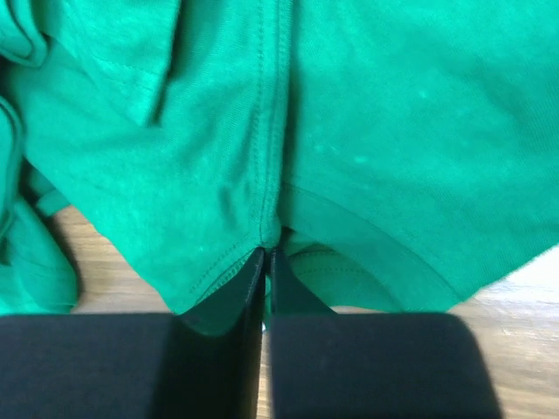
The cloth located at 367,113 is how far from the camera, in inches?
around 4.7 inches
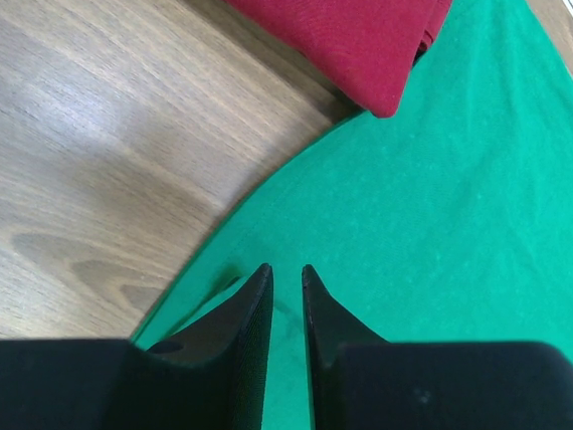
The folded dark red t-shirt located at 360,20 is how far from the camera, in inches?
around 6.6 inches
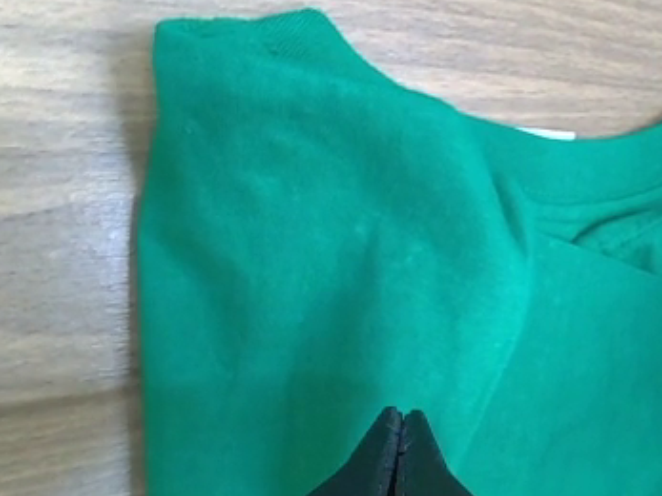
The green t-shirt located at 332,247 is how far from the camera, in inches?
around 6.8 inches
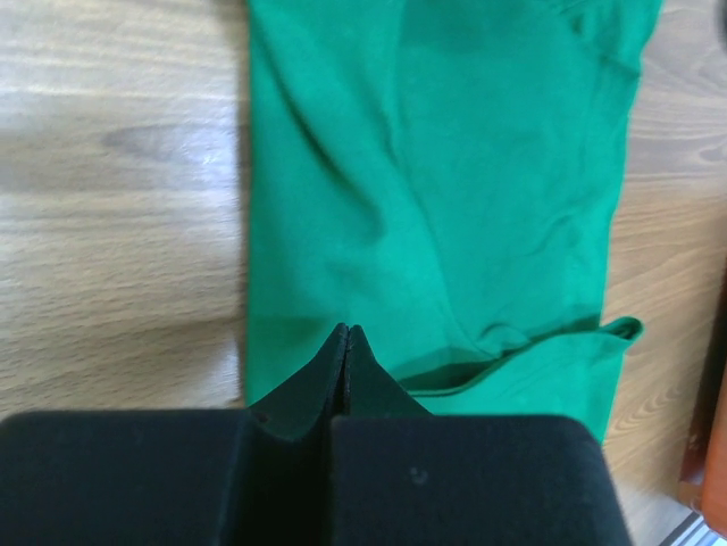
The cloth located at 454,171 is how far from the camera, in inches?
around 7.6 inches
